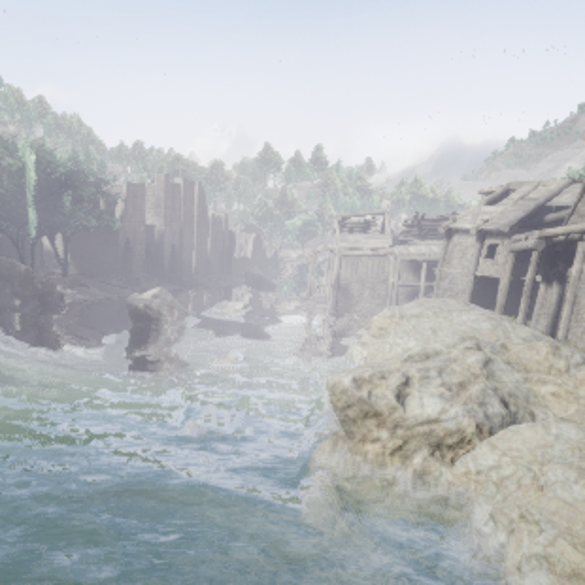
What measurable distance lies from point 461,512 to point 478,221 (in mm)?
31580

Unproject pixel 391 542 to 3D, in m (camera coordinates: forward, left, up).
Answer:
(12.14, -2.05, -5.23)

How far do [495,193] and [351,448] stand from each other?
34.6m

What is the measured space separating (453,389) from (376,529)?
14.8 feet

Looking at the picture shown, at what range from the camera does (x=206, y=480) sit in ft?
49.9

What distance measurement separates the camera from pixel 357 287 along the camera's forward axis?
58253 mm

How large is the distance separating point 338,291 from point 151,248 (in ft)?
89.6

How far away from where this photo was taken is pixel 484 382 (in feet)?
51.7

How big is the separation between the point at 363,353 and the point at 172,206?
5210cm

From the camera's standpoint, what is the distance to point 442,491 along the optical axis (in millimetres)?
13254

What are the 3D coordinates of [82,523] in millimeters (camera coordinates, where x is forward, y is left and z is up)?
(11824, 4483, -4925)

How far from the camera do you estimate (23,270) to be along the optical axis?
3795 centimetres

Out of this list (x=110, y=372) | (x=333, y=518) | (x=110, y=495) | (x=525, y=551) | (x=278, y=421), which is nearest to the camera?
(x=525, y=551)

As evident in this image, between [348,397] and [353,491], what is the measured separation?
2257 mm

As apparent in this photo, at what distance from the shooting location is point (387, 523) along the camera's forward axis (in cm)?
1255

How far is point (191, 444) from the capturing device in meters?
18.4

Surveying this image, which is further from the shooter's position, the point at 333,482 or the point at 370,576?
the point at 333,482

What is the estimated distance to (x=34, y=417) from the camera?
19181 mm

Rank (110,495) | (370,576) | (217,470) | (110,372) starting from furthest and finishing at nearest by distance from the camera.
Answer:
(110,372)
(217,470)
(110,495)
(370,576)

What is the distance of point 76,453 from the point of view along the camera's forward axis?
1640 cm

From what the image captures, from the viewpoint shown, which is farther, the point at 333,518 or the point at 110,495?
the point at 110,495

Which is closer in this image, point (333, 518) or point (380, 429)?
point (333, 518)

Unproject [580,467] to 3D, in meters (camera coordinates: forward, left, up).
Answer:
(11.07, -5.11, -3.21)
